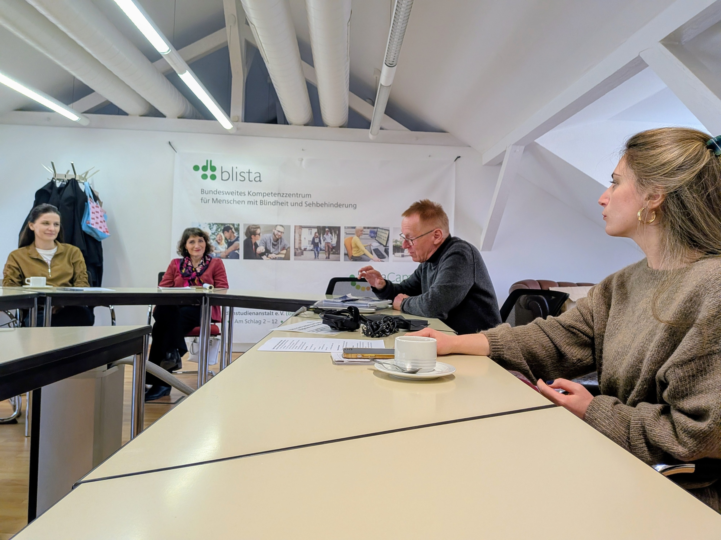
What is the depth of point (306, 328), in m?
1.567
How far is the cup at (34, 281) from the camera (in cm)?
293.5
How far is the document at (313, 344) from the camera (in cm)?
123.0
